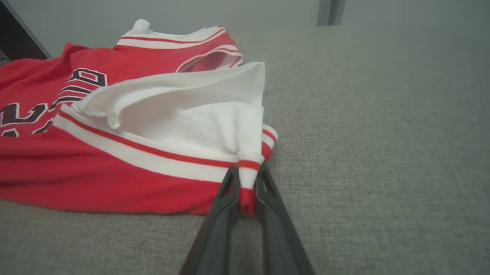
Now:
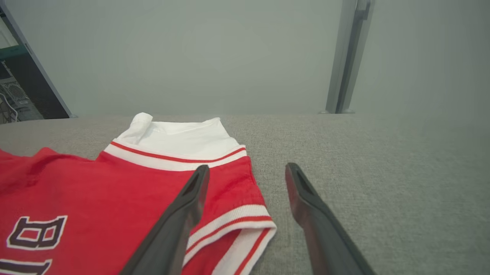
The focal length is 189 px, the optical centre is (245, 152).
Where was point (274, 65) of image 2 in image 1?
out of view
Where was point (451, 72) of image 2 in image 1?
out of view
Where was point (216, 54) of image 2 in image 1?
out of view
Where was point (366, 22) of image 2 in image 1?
out of view
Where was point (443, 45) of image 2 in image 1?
out of view
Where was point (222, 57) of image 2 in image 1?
out of view
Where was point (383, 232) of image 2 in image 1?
[341, 84]
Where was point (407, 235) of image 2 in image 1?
[359, 84]
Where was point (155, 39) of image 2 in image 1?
out of view
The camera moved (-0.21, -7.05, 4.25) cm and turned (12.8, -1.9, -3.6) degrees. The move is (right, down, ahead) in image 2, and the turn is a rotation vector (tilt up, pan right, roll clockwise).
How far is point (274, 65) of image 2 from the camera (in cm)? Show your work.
Match in image 1: out of view, so can't triangulate
Depth ~ 50.2 cm
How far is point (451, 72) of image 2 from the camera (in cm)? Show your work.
Match in image 1: out of view, so can't triangulate
Depth ~ 44.1 cm
